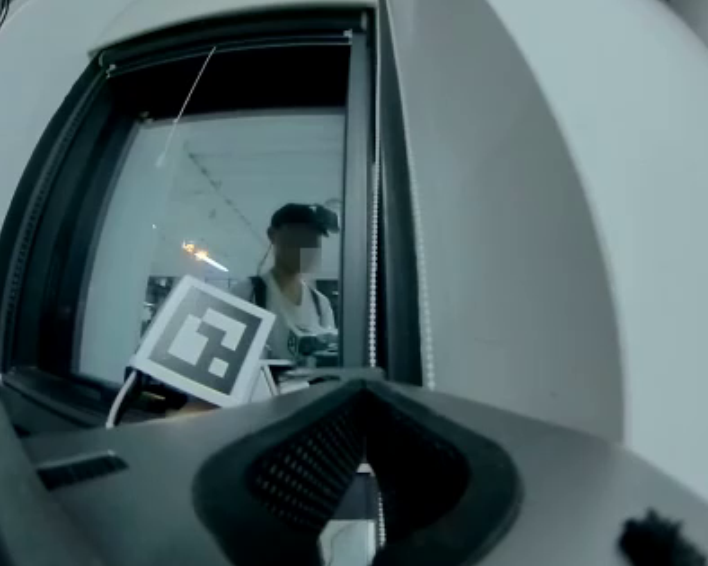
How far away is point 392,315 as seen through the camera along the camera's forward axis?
287 mm

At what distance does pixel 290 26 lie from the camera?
40.7cm

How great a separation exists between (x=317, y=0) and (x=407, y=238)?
0.55 meters

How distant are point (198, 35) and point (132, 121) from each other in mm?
325

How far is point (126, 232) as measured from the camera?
565mm

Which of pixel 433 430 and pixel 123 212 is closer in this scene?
pixel 433 430

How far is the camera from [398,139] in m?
0.32

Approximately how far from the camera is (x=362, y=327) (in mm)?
320

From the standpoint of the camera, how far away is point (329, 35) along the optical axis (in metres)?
0.42

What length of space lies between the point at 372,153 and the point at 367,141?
2.5 centimetres

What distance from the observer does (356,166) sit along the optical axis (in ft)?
1.17

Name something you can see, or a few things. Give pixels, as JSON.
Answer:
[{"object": "glass", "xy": [223, 216]}]

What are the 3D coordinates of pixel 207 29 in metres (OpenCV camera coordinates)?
(-0.329, -0.532, 0.396)

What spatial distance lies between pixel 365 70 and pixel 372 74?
0.055 feet

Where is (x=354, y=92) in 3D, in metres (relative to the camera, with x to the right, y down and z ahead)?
(-0.001, -0.316, 0.385)

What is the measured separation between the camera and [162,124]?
0.58 metres

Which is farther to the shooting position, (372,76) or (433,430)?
(372,76)
